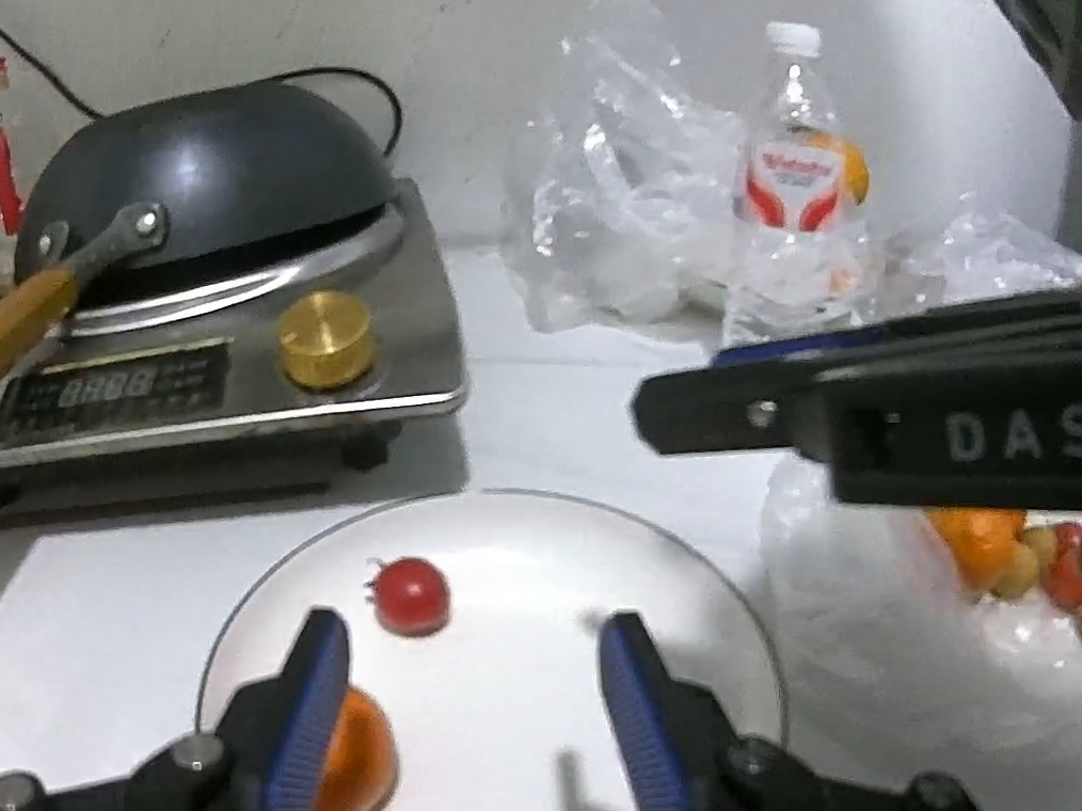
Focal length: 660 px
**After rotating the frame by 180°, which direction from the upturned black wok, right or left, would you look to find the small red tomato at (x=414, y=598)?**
left

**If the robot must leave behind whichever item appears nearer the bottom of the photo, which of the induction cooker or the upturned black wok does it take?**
the upturned black wok

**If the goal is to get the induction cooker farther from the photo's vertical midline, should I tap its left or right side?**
right

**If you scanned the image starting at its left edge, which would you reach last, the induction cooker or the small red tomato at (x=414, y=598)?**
the small red tomato

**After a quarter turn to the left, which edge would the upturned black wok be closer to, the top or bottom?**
bottom

